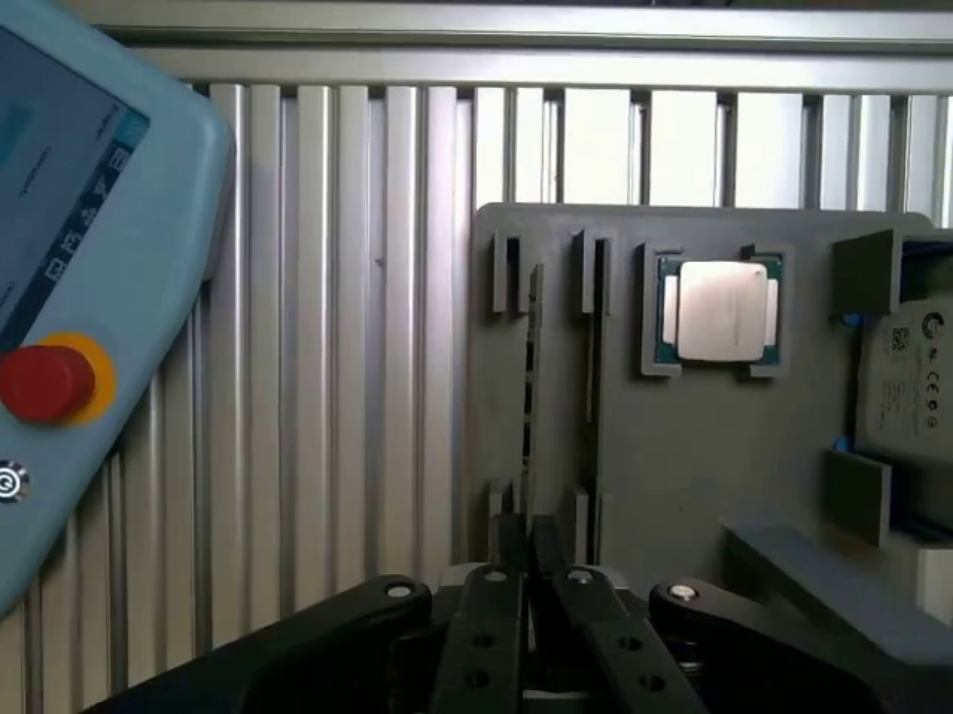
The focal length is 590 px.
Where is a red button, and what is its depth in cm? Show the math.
Position in the image: (48, 383)
Endpoints: (47, 347), (47, 423)
Apparent size = 423 - 347 = 76 px
Real size ~ 2.8 cm
Depth = focal length * real size / apparent size = 590 * 2.8 / 76 = 21.7 cm
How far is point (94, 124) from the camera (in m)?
0.229
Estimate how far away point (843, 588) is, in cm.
19.6
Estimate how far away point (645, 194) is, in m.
0.268
